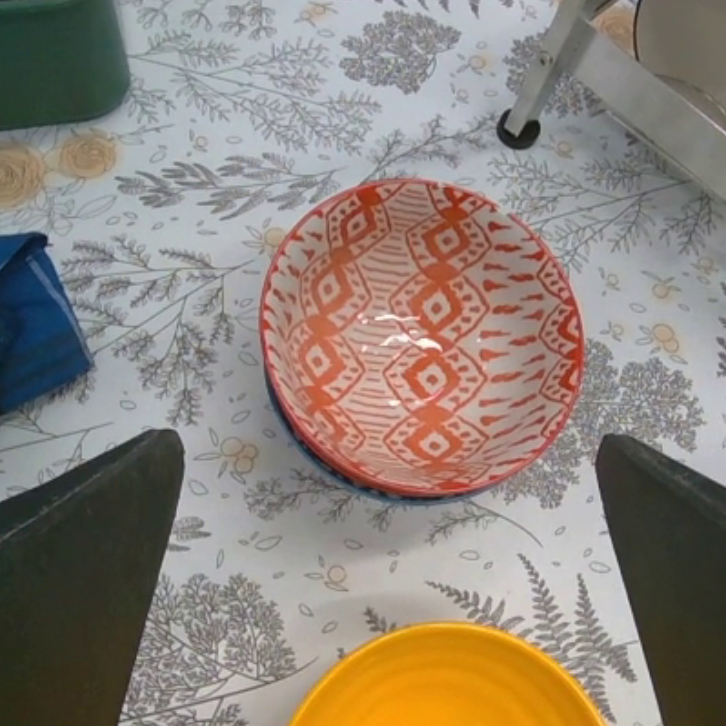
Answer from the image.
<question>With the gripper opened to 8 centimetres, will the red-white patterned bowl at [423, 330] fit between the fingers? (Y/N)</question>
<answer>N</answer>
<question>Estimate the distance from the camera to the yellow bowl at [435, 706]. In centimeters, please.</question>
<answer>27.4 centimetres</answer>
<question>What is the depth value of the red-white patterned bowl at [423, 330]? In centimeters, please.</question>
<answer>29.9 centimetres</answer>
